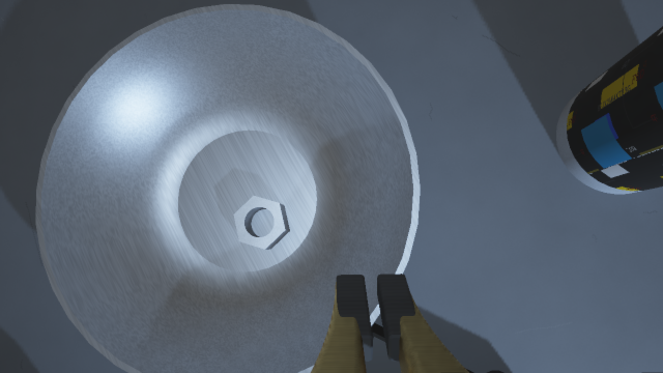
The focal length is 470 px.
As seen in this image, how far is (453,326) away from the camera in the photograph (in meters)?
0.252

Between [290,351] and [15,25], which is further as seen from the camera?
[15,25]

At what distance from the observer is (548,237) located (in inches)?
9.94

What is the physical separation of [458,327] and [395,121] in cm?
11.6

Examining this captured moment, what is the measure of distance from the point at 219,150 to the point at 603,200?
0.699 ft

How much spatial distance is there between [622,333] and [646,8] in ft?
0.581

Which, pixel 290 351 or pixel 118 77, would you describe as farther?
pixel 118 77

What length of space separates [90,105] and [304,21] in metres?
0.119

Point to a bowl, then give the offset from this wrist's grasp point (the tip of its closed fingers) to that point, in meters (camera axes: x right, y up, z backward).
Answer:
[199,159], offset (-0.087, 0.043, -0.145)

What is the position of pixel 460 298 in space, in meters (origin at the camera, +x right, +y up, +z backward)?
(0.069, -0.060, -0.253)

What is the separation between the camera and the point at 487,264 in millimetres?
254

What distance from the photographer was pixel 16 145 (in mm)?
292

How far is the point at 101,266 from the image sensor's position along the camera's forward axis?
9.71 inches

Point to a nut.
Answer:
[248, 216]

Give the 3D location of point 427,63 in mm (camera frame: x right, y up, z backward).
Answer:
(55, 71, -272)

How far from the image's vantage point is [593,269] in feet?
0.814

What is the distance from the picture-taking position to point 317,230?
26.1 centimetres

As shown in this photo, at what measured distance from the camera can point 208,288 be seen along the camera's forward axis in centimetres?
26.2

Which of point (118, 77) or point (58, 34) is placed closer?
point (118, 77)
